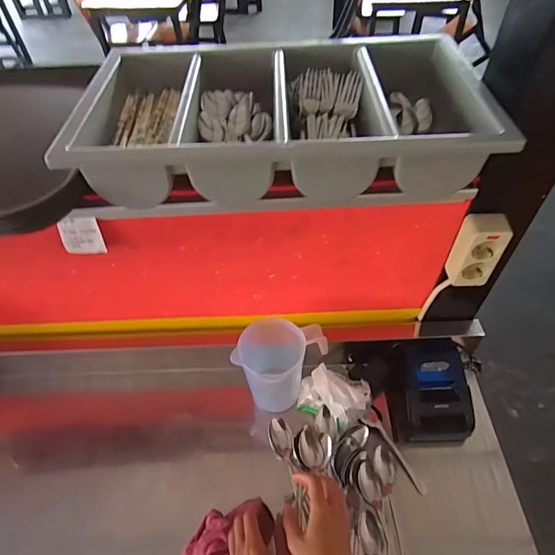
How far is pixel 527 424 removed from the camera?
5.013 ft

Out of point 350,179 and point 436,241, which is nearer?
point 350,179

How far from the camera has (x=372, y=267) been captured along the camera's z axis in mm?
668

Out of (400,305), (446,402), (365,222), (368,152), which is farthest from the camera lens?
(400,305)

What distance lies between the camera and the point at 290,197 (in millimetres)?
486

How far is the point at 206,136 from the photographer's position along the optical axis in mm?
512

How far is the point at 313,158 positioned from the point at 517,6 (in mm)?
260

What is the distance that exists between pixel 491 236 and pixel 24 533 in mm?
833

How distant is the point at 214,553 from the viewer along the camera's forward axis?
0.564m

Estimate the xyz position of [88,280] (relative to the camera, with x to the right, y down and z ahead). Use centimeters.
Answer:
(-31.8, 0.5, 67.8)

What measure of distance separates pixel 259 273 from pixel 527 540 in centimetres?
59.6

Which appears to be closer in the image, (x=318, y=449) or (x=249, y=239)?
(x=249, y=239)

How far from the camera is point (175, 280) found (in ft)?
2.264

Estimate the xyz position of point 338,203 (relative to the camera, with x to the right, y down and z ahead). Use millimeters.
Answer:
(75, -92, 496)

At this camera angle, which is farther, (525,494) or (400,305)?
(525,494)

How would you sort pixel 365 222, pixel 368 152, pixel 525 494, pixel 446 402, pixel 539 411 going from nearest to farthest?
pixel 368 152 → pixel 365 222 → pixel 446 402 → pixel 525 494 → pixel 539 411

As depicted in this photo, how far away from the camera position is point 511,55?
445 millimetres

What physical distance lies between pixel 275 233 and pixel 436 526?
564 millimetres

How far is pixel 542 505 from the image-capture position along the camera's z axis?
4.631 ft

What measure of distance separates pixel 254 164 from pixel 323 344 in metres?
0.356

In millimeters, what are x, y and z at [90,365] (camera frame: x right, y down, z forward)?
(-406, 191, 871)

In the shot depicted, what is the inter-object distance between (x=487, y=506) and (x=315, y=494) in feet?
1.133

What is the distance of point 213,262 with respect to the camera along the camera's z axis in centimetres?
64.4
